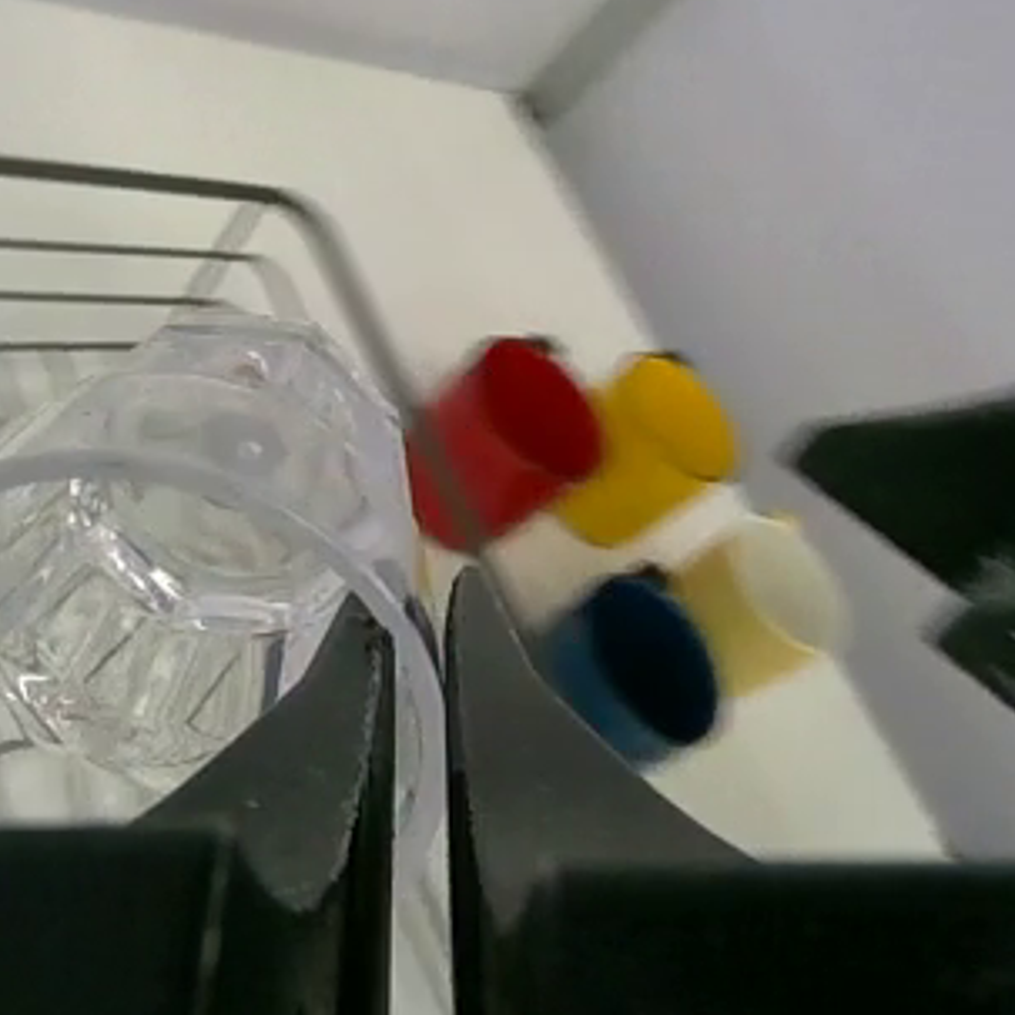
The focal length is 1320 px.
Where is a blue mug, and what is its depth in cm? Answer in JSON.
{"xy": [624, 654], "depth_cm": 65.1}
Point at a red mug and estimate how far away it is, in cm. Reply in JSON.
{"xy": [514, 393], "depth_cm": 70.1}
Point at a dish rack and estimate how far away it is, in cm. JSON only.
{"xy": [65, 313], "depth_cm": 62.0}
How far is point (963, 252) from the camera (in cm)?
86.3
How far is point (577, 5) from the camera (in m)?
1.003
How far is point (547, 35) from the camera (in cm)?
102.0
